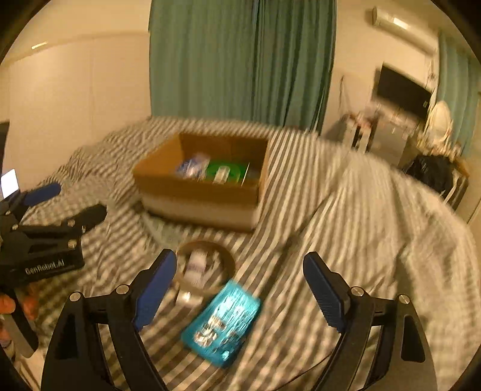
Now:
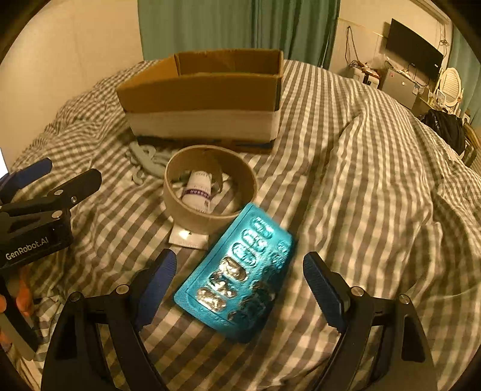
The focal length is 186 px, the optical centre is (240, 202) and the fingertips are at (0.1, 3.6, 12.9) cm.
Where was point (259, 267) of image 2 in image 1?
[234, 322]
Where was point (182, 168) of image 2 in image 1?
[184, 250]
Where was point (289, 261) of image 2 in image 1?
[255, 319]
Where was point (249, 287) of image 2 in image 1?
[226, 334]
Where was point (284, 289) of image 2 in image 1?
[250, 336]
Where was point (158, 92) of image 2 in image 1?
[166, 185]
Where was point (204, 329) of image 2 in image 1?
[197, 357]
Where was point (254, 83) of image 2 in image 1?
[239, 190]
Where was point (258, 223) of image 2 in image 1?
[235, 293]
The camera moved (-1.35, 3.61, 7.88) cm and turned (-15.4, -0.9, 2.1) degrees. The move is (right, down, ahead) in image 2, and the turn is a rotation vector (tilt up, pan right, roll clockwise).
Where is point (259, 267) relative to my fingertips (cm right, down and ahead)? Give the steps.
In image 1: (234, 322)
Lens distortion: too large to triangulate
Depth ~ 12.9 cm
Right of the camera ~ 1.4 cm
Down from the camera ~ 4.8 cm
From the fingertips = (right, down, depth) - fingertips = (1.4, 4.8, 12.9) - (0.1, 3.6, 12.9) = (1.3, 1.2, 0.0) cm
Between the fingers? maybe
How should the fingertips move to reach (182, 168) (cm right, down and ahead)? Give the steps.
In image 1: (184, 250)
Lens distortion: too large to triangulate
Depth ~ 17.7 cm
Right of the camera ~ -5.8 cm
Down from the camera ~ -3.4 cm
From the fingertips = (right, down, depth) - fingertips = (-5.8, -3.4, 17.7) - (0.1, 3.6, 12.9) = (-5.9, -7.0, 4.8) cm
Between the fingers? no
